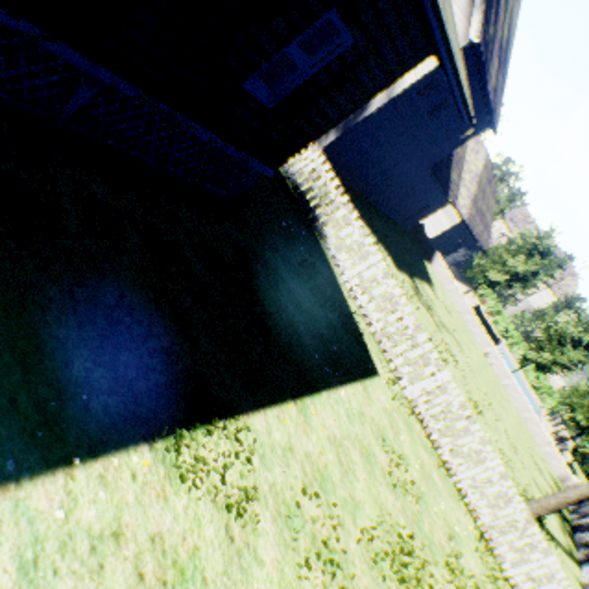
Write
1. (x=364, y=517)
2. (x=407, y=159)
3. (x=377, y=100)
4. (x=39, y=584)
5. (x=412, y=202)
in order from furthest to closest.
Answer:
(x=412, y=202)
(x=407, y=159)
(x=377, y=100)
(x=364, y=517)
(x=39, y=584)

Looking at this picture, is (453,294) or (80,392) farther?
(453,294)

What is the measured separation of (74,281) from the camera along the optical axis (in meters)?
6.09

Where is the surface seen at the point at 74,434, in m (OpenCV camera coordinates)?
(-1.92, 1.24, 4.91)

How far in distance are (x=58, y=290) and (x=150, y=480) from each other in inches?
83.2

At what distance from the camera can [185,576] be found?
17.0 ft

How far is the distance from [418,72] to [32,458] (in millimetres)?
21844

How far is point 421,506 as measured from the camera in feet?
40.3

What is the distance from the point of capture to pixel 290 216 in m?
15.9

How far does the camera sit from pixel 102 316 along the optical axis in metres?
6.19

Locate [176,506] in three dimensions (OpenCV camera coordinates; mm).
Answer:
(-1163, 2091, 5573)

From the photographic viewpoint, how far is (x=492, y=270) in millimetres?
43505

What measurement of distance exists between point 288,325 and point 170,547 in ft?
20.7

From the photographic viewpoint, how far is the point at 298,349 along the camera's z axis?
35.8ft

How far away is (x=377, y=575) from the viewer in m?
8.71

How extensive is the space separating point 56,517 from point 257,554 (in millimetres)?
2751

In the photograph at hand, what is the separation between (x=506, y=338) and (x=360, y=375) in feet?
210

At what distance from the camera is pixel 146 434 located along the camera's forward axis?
5.77 meters

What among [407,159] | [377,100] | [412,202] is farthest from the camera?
[412,202]

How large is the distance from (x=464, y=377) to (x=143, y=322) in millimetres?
22828

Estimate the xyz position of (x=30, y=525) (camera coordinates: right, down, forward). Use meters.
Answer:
(-1.93, 1.70, 4.04)

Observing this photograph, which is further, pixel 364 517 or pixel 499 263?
pixel 499 263

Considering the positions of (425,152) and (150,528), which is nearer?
(150,528)
